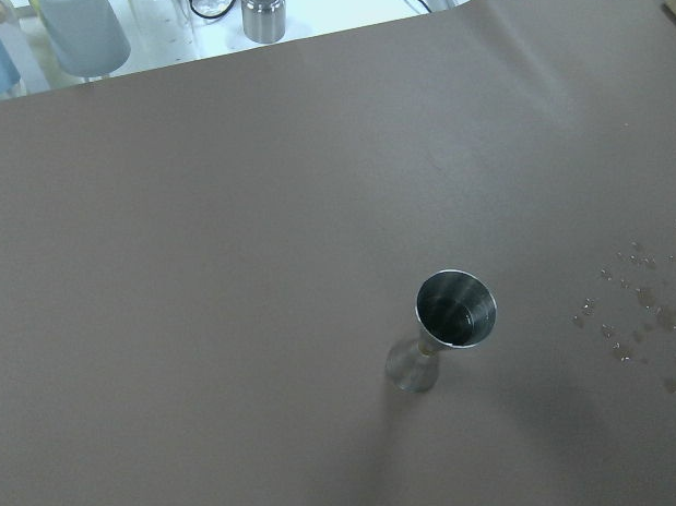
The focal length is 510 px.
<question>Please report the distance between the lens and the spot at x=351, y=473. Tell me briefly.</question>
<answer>349 millimetres or so.</answer>
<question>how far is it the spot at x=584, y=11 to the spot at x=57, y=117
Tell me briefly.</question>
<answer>About 593 millimetres apart.</answer>
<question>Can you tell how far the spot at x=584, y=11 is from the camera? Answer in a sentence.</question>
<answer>It's roughly 605 millimetres from the lens.</answer>
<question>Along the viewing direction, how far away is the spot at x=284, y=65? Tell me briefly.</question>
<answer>Roughly 523 millimetres.</answer>
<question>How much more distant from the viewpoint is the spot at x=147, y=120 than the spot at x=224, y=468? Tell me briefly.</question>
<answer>Approximately 133 millimetres.</answer>
